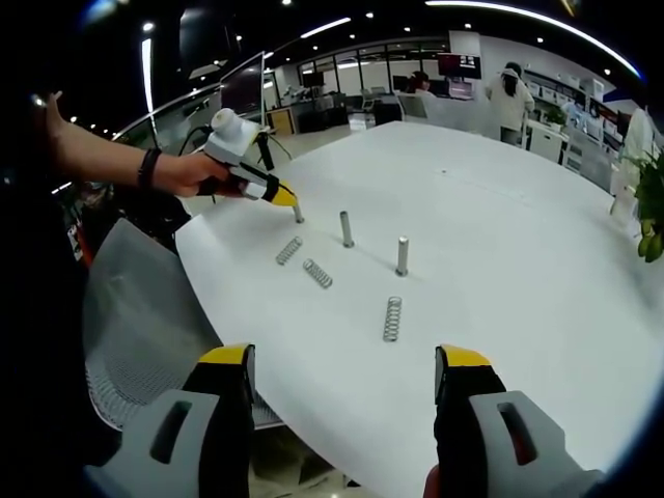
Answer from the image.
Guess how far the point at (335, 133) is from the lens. Roughly 4.045 m.
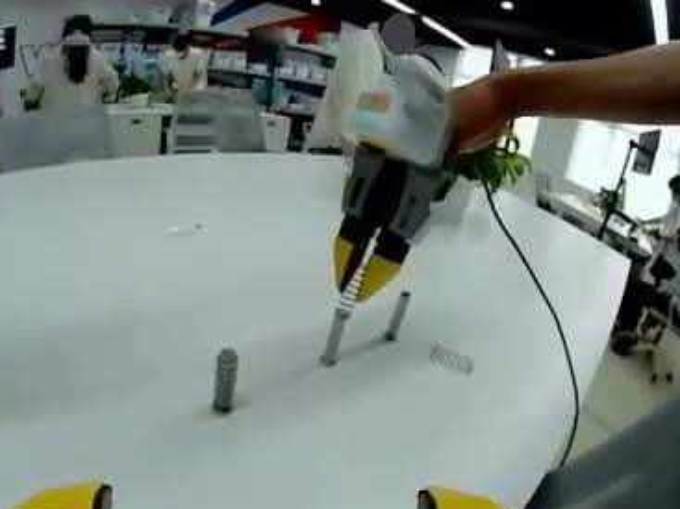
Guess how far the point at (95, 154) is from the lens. Roughly 1.147 m.
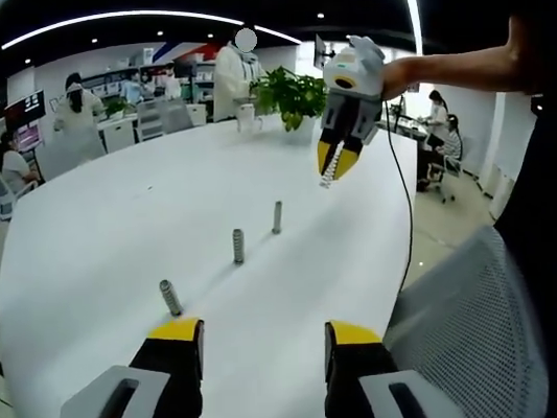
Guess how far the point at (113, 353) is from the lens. Roughly 0.160 m.
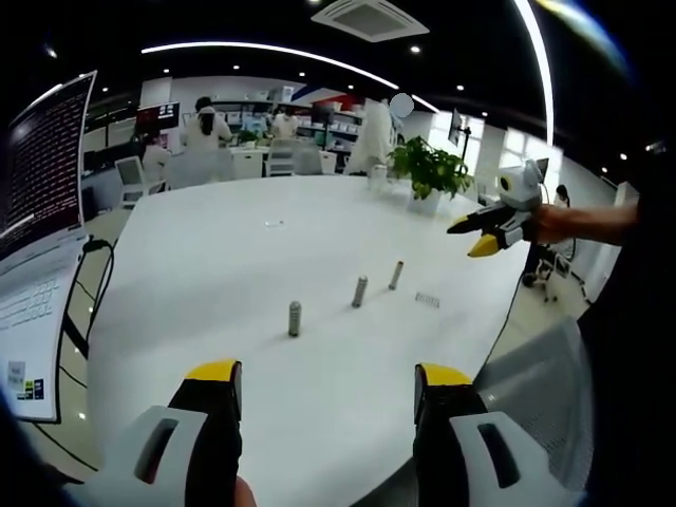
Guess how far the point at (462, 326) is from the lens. Roughly 0.349 m.
